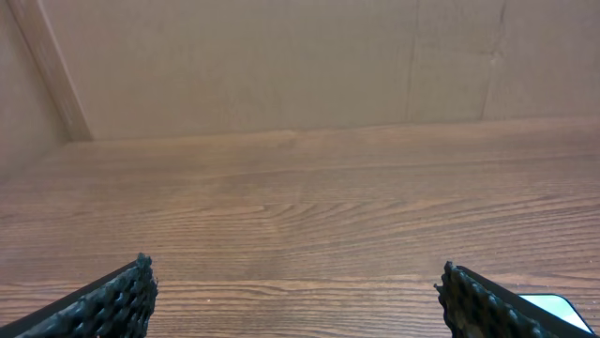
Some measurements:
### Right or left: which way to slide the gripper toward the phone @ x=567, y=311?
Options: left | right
right

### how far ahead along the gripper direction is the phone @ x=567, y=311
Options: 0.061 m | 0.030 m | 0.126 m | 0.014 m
0.061 m

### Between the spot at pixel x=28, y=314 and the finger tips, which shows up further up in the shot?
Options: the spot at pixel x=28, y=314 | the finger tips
the finger tips

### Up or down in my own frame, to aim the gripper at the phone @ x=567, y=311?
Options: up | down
down

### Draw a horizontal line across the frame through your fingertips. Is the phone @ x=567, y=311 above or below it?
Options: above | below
below

